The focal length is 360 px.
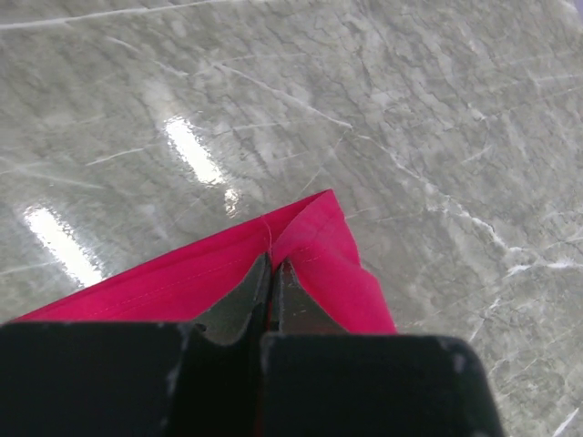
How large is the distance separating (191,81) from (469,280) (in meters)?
0.23

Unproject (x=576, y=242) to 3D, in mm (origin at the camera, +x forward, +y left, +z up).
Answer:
(284, -231, -18)

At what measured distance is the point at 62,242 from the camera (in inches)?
7.69

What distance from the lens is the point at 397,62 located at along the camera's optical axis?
238 mm

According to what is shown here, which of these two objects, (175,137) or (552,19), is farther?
(552,19)

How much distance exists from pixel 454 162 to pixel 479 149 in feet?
0.08

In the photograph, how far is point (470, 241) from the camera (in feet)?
0.85

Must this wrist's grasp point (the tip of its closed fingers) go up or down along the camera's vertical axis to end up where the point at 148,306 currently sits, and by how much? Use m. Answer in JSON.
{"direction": "down", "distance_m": 0.032}

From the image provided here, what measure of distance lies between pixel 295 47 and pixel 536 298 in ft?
0.85

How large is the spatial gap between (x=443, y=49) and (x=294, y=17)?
0.351 feet

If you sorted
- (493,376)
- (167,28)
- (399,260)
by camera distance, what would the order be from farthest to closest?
(493,376) > (399,260) > (167,28)

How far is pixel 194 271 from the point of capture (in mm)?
209

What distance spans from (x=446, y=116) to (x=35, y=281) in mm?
277

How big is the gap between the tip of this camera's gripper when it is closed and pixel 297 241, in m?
0.06

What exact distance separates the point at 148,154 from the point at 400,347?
200 mm

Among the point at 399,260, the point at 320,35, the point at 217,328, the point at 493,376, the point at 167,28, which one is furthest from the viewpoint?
the point at 493,376

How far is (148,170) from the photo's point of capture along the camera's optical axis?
8.02 inches

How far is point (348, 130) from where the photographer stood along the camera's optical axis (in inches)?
9.13

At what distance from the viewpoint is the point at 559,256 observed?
0.923 ft

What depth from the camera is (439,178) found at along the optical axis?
0.821 feet

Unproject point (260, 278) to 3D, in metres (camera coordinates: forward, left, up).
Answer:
(0.114, 0.009, -0.018)

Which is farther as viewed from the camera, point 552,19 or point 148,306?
point 552,19

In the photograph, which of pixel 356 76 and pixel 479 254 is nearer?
pixel 356 76

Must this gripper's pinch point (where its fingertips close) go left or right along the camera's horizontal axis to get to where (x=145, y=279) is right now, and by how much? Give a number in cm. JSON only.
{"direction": "left", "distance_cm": 7.7}

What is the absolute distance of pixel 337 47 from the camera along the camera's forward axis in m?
0.23

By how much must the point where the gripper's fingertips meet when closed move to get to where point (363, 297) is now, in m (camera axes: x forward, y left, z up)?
(0.070, -0.051, -0.029)

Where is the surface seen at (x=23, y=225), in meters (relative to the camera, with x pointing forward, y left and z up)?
(0.190, 0.144, -0.002)
